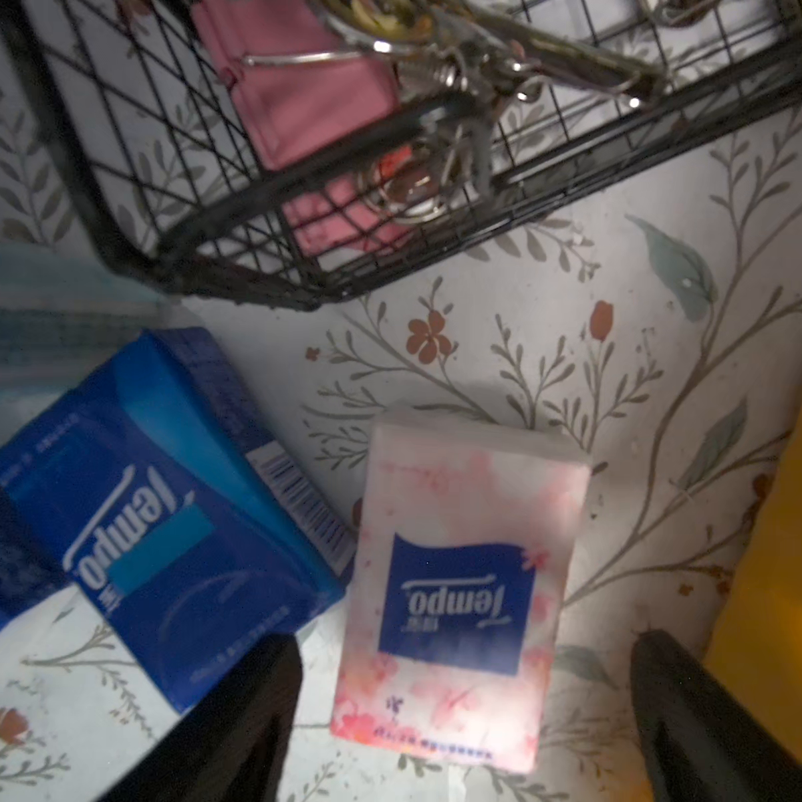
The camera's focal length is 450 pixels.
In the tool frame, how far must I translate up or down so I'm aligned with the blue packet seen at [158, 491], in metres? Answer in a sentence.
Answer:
The TCP, moving up or down in the gripper's own frame to center on the blue packet seen at [158, 491], needs to go 0.025 meters up.
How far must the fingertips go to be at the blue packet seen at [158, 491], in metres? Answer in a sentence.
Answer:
Measured at the fingertips, my distance to the blue packet seen at [158, 491] is 0.074 meters.
